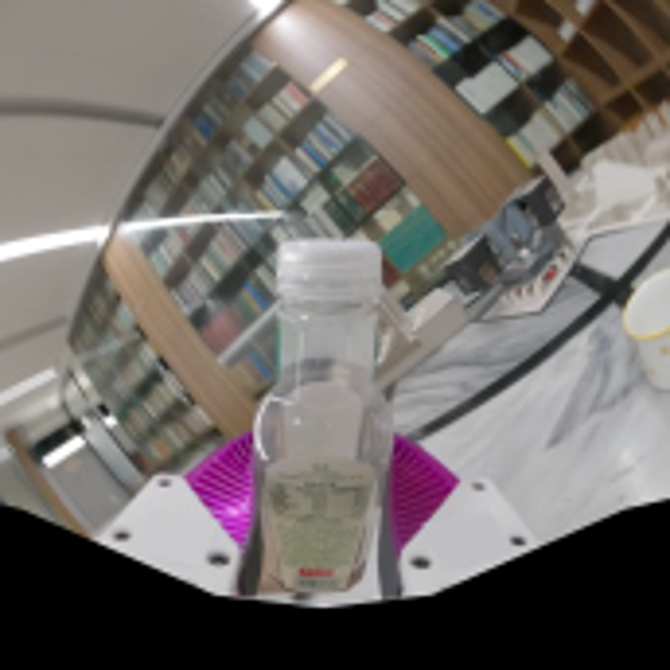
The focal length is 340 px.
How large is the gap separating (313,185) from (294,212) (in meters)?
0.261

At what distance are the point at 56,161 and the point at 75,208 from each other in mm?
708

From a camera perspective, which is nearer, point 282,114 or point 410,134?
point 410,134

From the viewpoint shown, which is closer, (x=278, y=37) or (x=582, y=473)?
(x=582, y=473)

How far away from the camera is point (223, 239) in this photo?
8.960ft

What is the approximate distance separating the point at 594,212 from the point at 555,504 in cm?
83.6

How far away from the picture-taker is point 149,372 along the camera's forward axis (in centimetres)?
364.6

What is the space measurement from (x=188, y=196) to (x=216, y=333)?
1295mm

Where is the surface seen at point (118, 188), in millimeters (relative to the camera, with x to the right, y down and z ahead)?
(-2221, -1441, 2732)

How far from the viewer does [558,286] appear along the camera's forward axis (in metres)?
0.627

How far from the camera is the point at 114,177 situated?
2564 mm

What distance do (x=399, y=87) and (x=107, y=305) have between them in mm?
3944

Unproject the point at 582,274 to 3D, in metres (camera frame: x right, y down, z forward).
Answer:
(0.531, -0.112, 0.575)

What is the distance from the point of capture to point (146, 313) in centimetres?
329.7

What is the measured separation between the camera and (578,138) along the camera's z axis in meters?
1.900

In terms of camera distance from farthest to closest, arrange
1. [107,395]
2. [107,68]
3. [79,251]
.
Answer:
1. [107,395]
2. [79,251]
3. [107,68]

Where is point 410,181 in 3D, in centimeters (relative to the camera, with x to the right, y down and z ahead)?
(53.3, -104.5, 213.4)

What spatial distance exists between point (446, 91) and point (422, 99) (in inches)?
7.38

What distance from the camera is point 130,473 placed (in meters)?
5.559

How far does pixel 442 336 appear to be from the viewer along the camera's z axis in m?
0.959

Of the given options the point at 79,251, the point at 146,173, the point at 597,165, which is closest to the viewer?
the point at 597,165

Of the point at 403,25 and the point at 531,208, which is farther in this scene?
the point at 403,25

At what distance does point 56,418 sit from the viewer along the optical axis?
5076 mm
